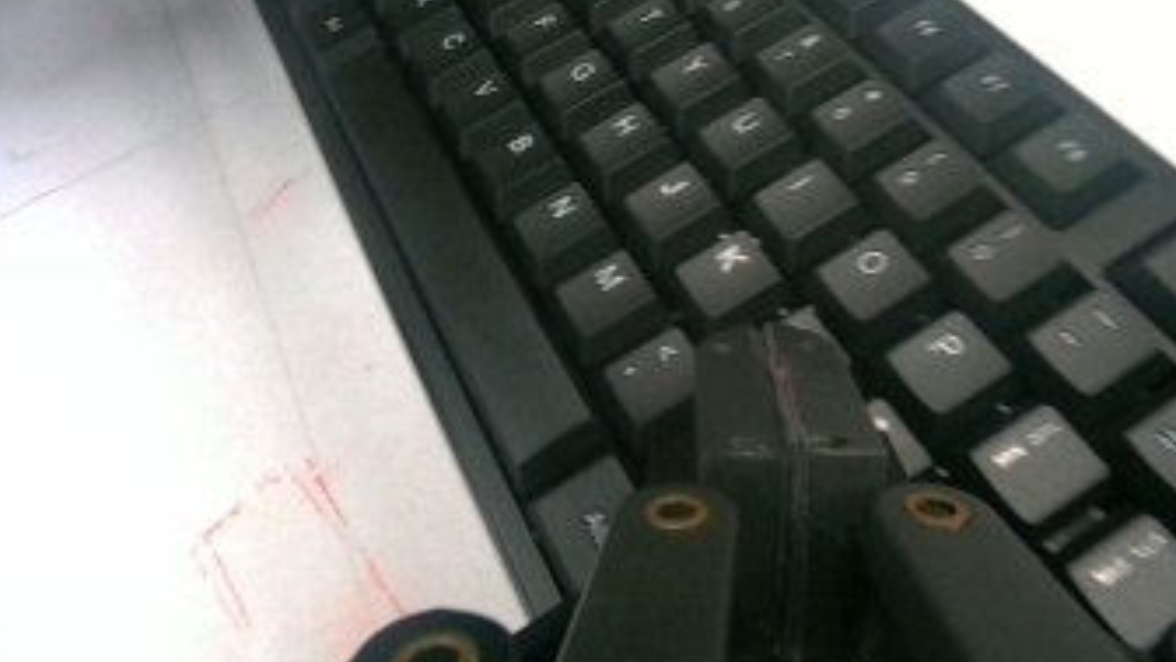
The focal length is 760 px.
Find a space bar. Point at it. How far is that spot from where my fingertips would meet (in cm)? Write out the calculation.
Where the fingertips would meet: pixel (751, 404), depth: about 11.2 cm
Space bar: pixel (526, 397), depth: about 12.4 cm
Forward = object depth - fingertip depth = 12.4 - 11.2 = 1.2 cm
Right of the fingertips: about -3.6 cm
Down from the fingertips: about 0.0 cm
Distance = sqrt(forward^2 + right^2 + down^2) = sqrt(1.2^2 + (-3.6)^2 + 0.0^2) = 3.8 cm
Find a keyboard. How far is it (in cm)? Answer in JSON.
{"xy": [680, 131], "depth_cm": 14.6}
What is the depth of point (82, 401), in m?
0.160
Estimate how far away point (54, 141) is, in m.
0.201
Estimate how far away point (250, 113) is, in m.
0.195
